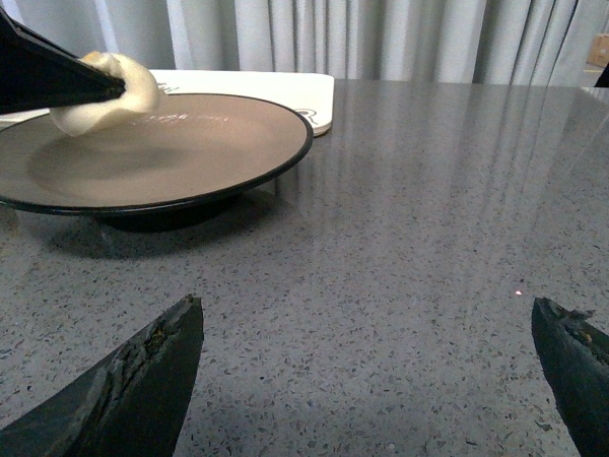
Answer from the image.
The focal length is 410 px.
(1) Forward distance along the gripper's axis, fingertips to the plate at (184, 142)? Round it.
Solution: about 26cm
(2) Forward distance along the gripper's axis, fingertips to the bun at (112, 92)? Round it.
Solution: about 17cm
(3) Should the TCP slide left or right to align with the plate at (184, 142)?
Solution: left
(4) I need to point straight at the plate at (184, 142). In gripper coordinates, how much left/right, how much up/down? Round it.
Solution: left 13cm, then down 5cm
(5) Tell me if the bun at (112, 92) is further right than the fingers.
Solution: nope
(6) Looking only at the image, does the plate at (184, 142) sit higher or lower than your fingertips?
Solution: higher
